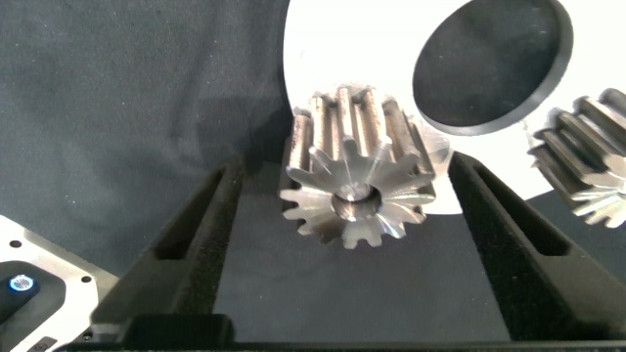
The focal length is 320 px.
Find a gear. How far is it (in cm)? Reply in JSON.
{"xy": [359, 166], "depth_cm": 9.4}
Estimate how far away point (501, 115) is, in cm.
12.4
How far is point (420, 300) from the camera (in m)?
0.219
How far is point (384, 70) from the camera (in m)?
0.109
